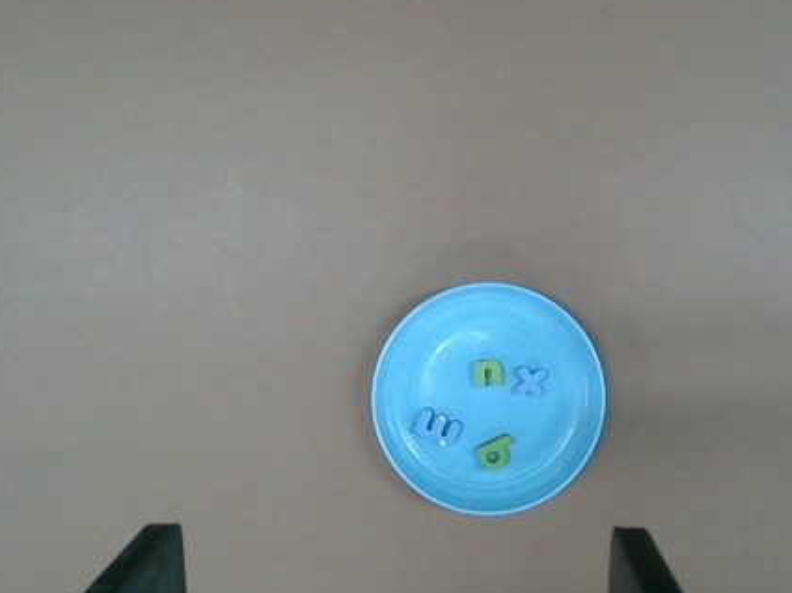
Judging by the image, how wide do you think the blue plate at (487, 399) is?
20.0 cm
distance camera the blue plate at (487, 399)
63.8 cm
